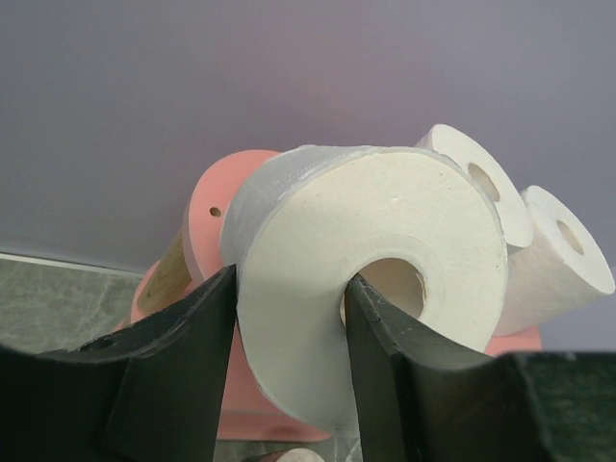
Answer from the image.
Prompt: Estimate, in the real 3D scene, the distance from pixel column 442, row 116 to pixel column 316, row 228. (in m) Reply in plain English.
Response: Pixel column 316, row 228 lies at a distance from pixel column 442, row 116 of about 0.318 metres.

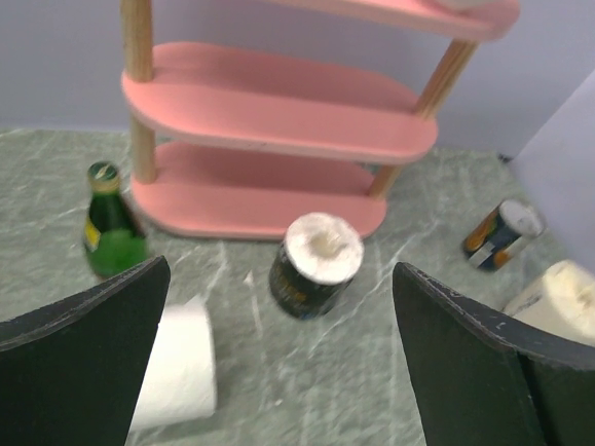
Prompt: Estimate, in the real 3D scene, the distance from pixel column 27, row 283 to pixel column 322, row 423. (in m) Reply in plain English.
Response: Pixel column 322, row 423 lies at a distance from pixel column 27, row 283 of about 0.384 metres.

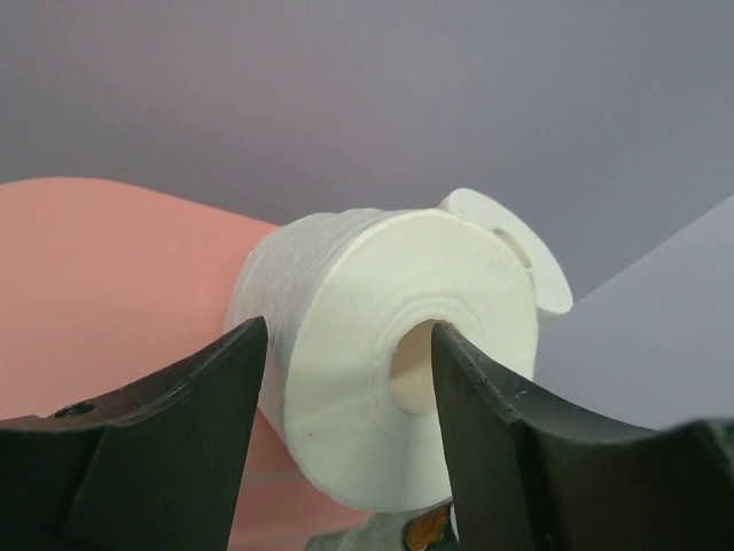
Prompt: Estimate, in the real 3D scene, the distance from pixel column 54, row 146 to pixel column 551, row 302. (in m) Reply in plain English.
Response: Pixel column 551, row 302 lies at a distance from pixel column 54, row 146 of about 0.338 metres.

